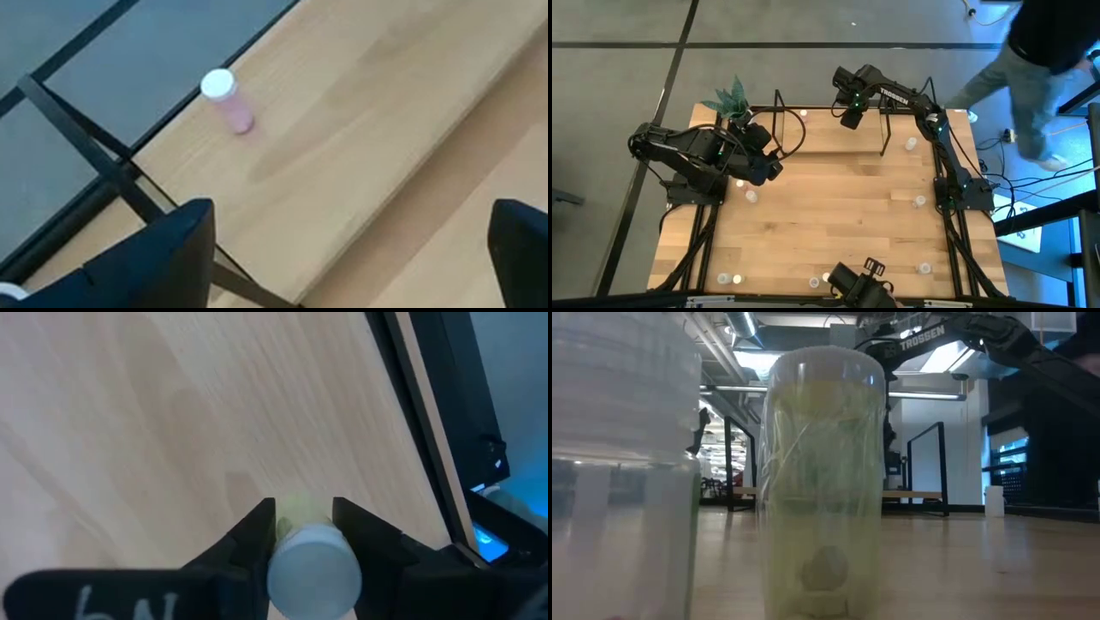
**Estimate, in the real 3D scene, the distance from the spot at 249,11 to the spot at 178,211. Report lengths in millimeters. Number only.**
1809

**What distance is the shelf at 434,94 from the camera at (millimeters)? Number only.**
453

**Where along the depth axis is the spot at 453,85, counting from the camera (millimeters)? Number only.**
451

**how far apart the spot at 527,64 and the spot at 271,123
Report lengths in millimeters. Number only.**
238

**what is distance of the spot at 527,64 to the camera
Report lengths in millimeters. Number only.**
492

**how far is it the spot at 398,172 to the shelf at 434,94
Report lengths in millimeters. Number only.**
76

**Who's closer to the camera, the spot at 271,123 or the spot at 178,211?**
spot at 178,211

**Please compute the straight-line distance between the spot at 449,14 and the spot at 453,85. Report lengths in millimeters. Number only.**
76

